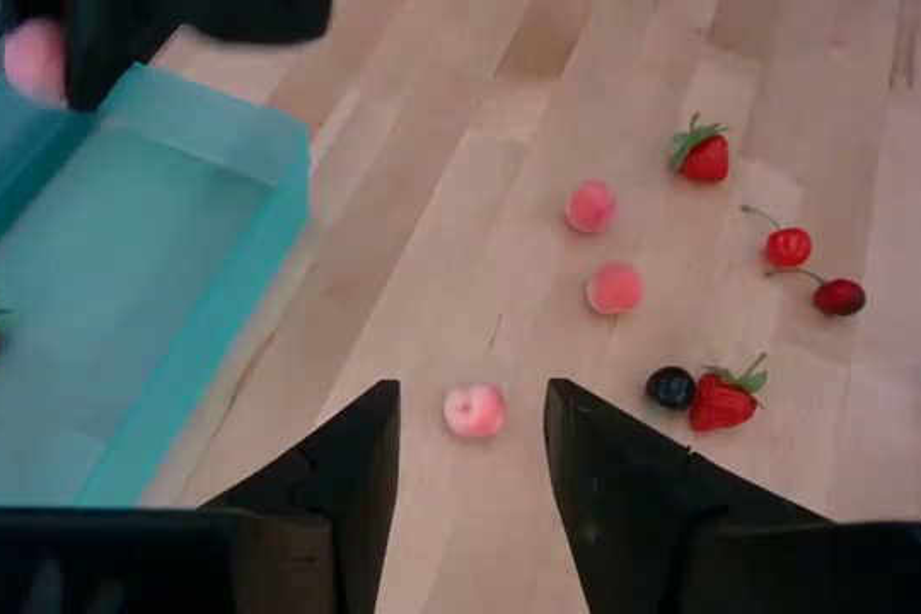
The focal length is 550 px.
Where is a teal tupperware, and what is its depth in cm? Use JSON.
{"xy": [120, 214], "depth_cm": 35.8}
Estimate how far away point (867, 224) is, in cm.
37.6
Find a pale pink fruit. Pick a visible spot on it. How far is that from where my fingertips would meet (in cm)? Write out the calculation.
Where the fingertips would meet: pixel (470, 410), depth ≈ 11.0 cm
Pale pink fruit: pixel (613, 290), depth ≈ 33.0 cm
Ahead = object depth - fingertip depth = 33.0 - 11.0 = 22.0 cm
Right of the fingertips ≈ 10.6 cm
Down from the fingertips ≈ -3.3 cm
Total distance = √(ahead² + right² + down²) = √(22.0² + 10.6² + (-3.3)²) = 24.6 cm
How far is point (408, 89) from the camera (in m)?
0.409
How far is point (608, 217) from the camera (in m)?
0.352
